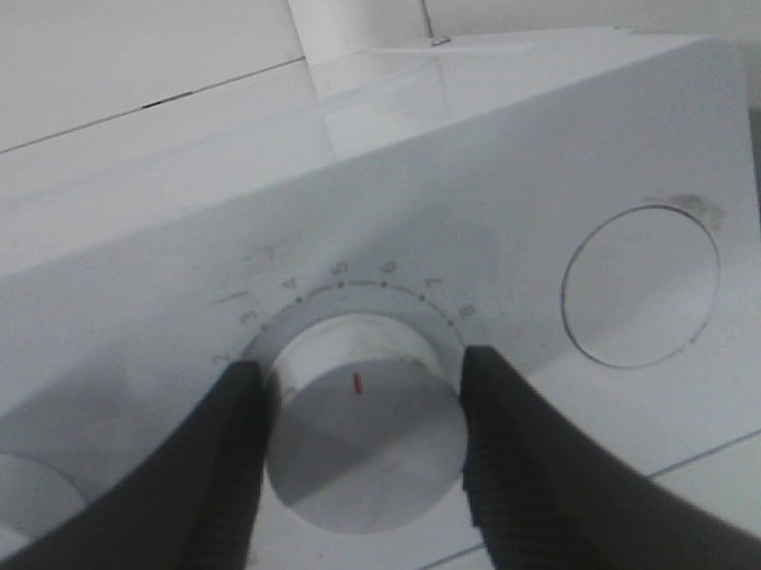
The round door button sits 6.6 cm from the gripper's fingertips.
